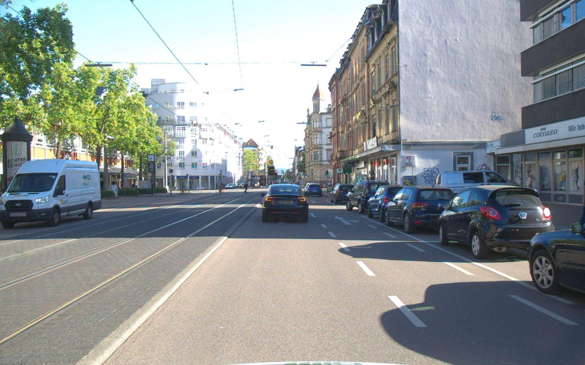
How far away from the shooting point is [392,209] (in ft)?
57.8

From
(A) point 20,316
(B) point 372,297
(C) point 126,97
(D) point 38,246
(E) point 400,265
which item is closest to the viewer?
(A) point 20,316

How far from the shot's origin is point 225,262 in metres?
10.0

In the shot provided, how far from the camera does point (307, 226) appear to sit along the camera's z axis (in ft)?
57.7

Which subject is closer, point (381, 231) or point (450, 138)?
point (381, 231)

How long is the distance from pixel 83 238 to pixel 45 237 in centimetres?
148

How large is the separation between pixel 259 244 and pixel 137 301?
6.31m

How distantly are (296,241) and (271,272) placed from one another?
4503mm

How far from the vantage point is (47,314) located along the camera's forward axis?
6139 mm

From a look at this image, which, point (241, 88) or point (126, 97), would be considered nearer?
point (241, 88)

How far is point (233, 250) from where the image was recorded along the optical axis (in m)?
11.6

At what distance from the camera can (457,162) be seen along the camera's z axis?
3485 cm

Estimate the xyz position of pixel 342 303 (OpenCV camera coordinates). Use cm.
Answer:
(63, 163, 676)

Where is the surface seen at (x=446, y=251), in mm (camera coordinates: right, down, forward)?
(3594, 1649, 11878)

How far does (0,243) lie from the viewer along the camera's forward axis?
1353 cm

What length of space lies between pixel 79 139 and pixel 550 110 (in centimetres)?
5375

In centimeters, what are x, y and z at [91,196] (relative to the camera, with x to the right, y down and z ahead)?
(-983, 75, 2353)

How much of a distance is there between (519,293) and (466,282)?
0.96 metres

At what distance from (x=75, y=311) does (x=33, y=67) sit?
1038 inches

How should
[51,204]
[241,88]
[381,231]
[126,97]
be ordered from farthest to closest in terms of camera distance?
[126,97], [241,88], [51,204], [381,231]

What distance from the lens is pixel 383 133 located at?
1612 inches

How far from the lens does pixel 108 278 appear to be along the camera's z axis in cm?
840

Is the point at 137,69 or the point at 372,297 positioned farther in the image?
the point at 137,69
